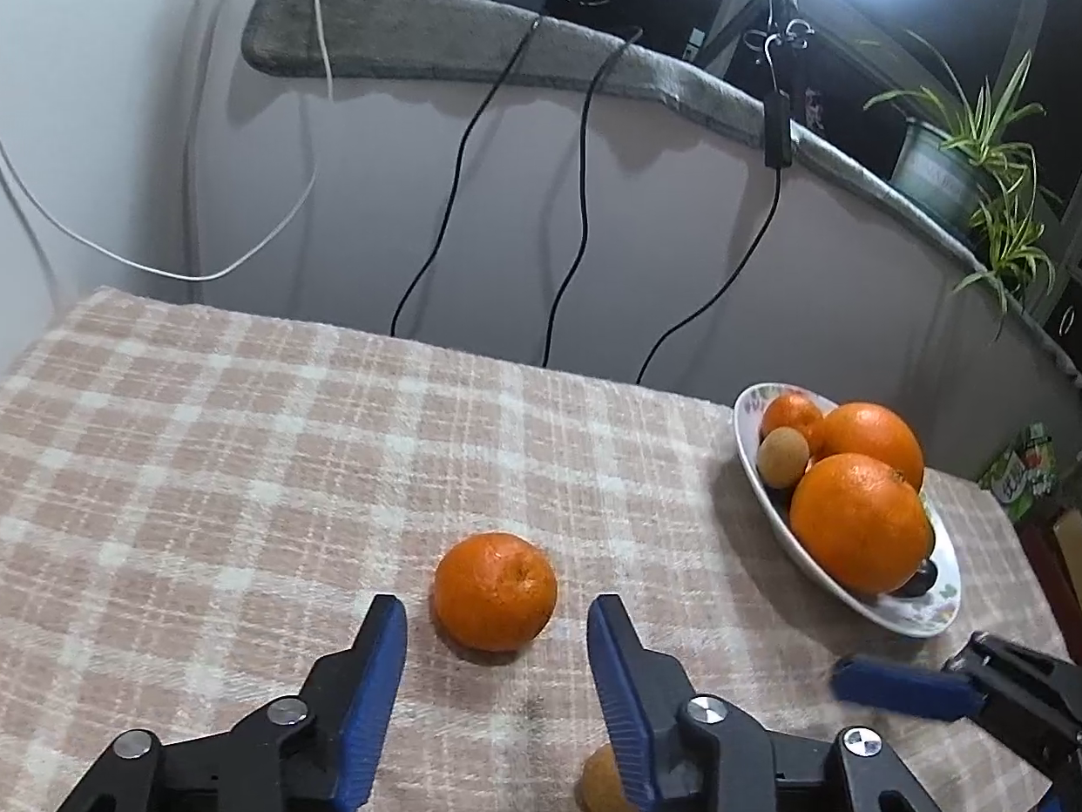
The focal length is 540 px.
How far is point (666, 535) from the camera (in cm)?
23.0
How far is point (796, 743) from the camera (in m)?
0.07
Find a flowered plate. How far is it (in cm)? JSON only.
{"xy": [922, 617], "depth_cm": 20.1}
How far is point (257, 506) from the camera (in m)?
0.18
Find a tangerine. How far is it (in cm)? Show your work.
Position in the image: (496, 585)
Edge pixels: (432, 592), (557, 592)
Size in pixels = 557 − 432 = 125 px
True size ≈ 3.9 cm
Depth = focal length × true size / size in pixels = 540 × 3.9 / 125 = 16.8 cm
